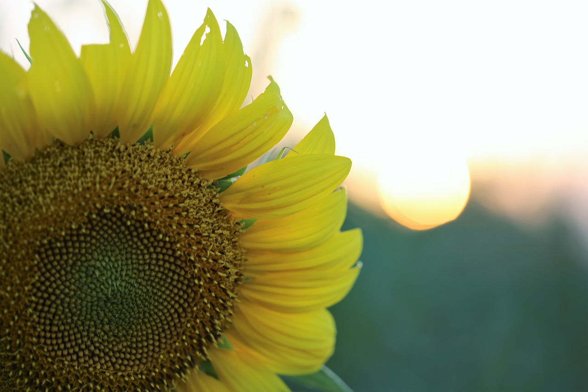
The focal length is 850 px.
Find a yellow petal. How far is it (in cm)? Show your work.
Position in the image: (58, 83)
Edges: (36, 5), (75, 143)
Apparent span = sqrt((75 - 36)^2 + (143 - 5)^2) = 143 px
Actual span: about 5.7 cm
Distance = focal length * actual span / apparent span = 850 * 5.7 / 143 = 33.9 cm
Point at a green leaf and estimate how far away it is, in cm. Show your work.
Position in the image: (319, 381)
Edges: (281, 377), (352, 390)
Apparent span = sqrt((352 - 281)^2 + (390 - 377)^2) = 72 px
Actual span: about 3.5 cm
Distance = focal length * actual span / apparent span = 850 * 3.5 / 72 = 41.3 cm
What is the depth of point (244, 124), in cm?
38.3
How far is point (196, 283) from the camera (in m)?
0.390
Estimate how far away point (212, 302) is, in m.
0.401
